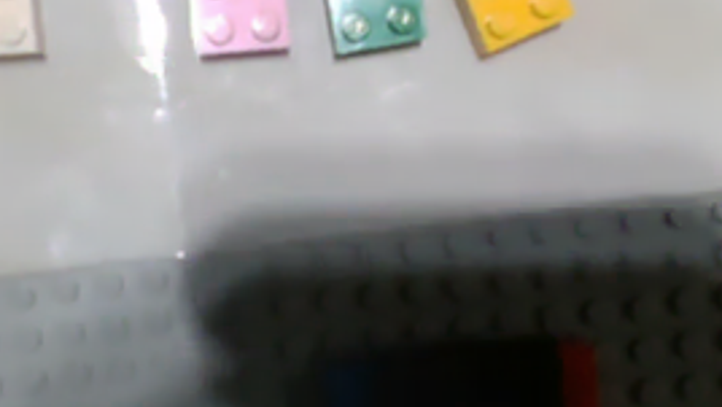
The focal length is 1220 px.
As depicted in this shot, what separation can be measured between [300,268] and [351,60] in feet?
0.125

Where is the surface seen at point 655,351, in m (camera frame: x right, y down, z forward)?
(0.053, 0.027, 0.225)

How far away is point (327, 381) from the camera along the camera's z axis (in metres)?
0.221

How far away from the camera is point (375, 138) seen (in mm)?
220

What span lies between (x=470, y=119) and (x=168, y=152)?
0.178 feet

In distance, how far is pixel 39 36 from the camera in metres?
0.209

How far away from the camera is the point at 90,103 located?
215 mm

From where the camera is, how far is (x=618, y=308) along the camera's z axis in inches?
8.88

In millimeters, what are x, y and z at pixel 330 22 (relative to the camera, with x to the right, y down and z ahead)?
(-5, -31, 215)

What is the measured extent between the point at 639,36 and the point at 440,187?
44 millimetres

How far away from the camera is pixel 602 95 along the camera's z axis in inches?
8.78

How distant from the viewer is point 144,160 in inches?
8.53

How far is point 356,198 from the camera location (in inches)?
8.67

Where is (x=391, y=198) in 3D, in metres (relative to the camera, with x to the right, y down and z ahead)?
(0.006, -0.001, 0.221)

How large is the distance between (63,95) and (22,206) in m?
0.021

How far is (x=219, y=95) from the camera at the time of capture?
217mm

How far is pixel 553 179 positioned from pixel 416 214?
25mm
